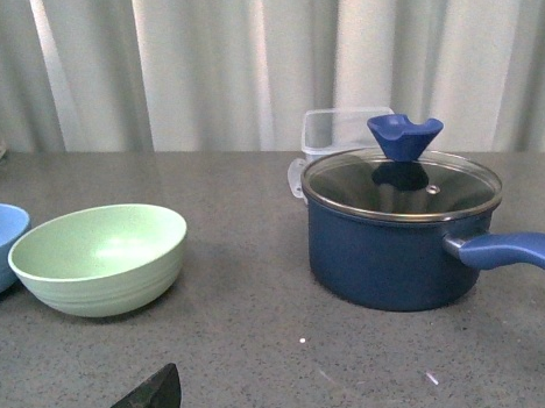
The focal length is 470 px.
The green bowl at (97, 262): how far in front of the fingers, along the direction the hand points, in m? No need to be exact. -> Around 0.30m
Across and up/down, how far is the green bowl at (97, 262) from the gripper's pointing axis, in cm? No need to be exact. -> Left by 22cm and down by 14cm
